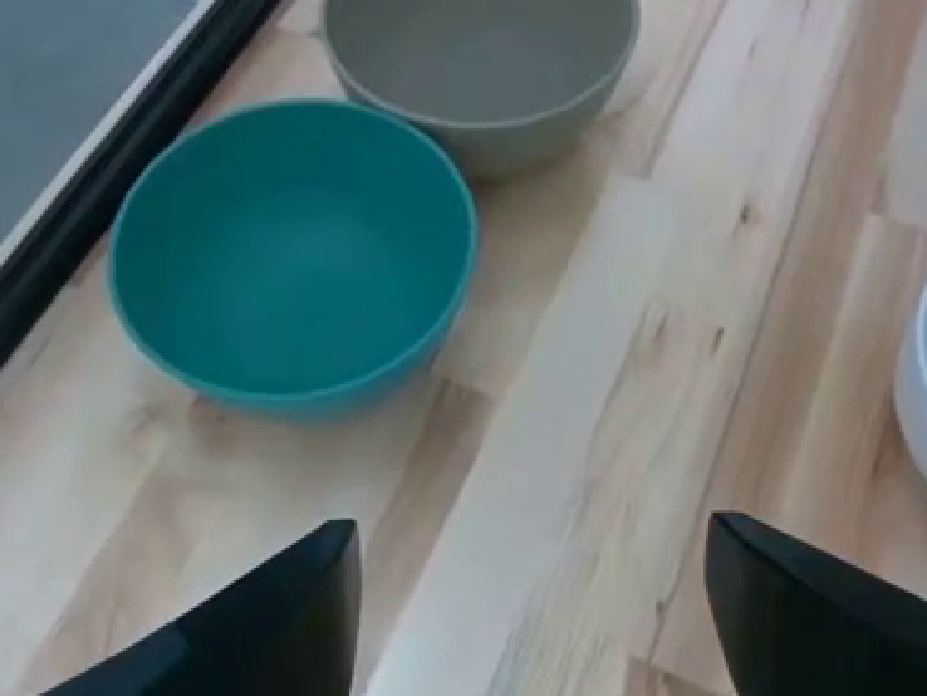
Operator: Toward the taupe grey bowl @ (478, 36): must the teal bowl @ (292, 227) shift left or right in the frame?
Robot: right
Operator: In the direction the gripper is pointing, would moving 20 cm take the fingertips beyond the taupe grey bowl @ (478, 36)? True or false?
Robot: false
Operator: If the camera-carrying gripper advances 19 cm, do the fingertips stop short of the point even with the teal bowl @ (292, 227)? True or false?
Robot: true
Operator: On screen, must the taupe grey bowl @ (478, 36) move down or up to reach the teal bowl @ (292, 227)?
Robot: down
